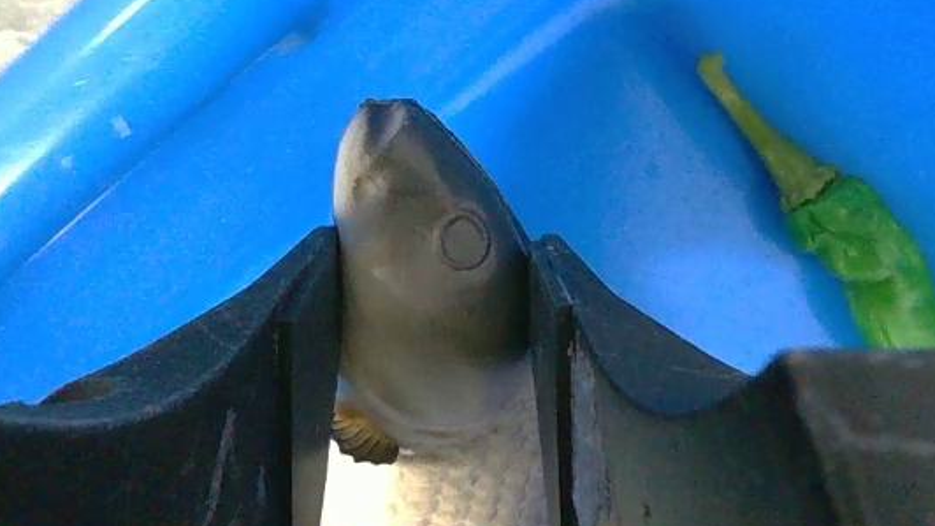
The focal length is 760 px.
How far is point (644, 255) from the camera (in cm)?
21.1
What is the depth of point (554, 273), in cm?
11.6
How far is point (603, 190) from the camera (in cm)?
20.9
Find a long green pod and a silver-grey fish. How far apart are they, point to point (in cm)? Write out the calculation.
Long green pod: pixel (846, 227), depth ≈ 19.1 cm
Silver-grey fish: pixel (431, 512), depth ≈ 14.3 cm
Gap in the image plane ≈ 11.3 cm
Depth gap = 19.1 − 14.3 = 4.8 cm
Total distance = √(gap in the image plane² + depth gap²) = √(11.3² + 4.8²) = 12.3 cm
